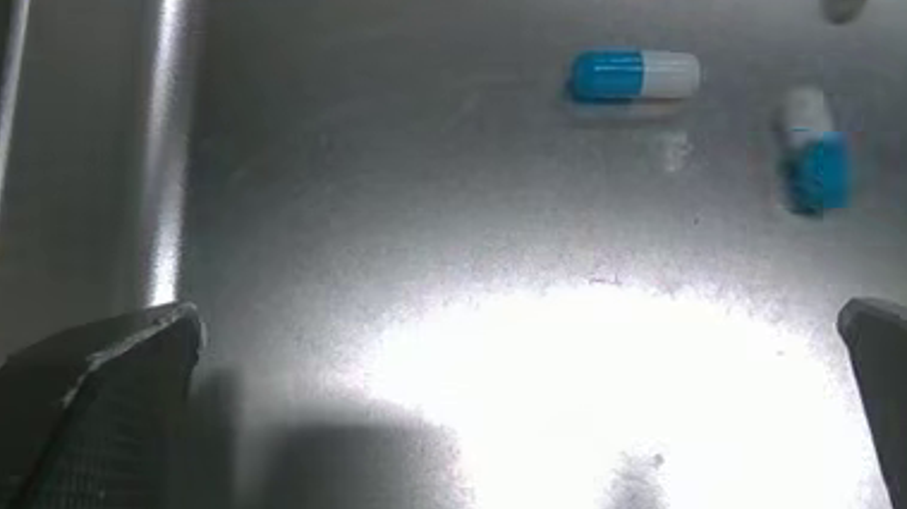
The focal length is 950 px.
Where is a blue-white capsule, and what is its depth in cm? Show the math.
Pixel: (632, 75)
Edge pixels: (568, 77), (699, 77)
Size in pixels = 699 - 568 = 131 px
True size: about 2.1 cm
Distance = focal length * true size / size in pixels = 950 * 2.1 / 131 = 15.2 cm
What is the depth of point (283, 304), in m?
0.140
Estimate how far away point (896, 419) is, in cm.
9.0
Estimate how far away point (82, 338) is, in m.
0.081
